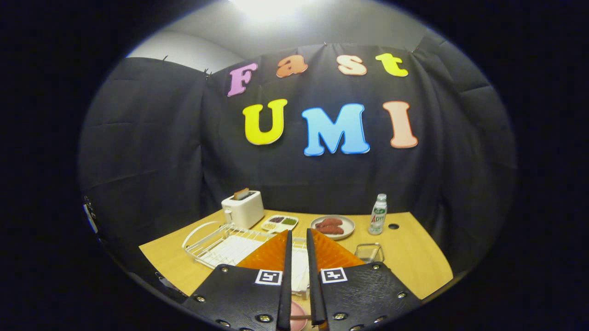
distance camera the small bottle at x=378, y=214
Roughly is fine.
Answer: The range from the camera to the small bottle at x=378, y=214 is 500 millimetres.
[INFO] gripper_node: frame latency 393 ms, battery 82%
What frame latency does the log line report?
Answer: The log line reports a frame latency of 393 ms.
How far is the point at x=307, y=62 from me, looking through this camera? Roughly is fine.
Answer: The camera sees the point at x=307, y=62 at a depth of 770 millimetres.
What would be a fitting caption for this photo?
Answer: A gripper reaches towards a tabletop kitchen scene beneath bright letters on a black curtain.
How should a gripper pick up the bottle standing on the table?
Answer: Grip it gently around the middle and keep it upright so it doesn't tip or get crushed.
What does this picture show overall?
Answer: A fisheye view from a gripper shows a light wooden table with a white toaster, a wire rack, a plate of reddish-brown food and a bottle, in front of a black curtain decorated with large colourful letters.
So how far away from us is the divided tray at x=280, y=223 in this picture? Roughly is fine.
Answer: The image puts the divided tray at x=280, y=223 at a depth of 687 millimetres.
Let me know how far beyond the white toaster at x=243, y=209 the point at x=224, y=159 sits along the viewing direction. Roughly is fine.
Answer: Depth-wise, the point at x=224, y=159 exceeds the white toaster at x=243, y=209 by 343 millimetres.
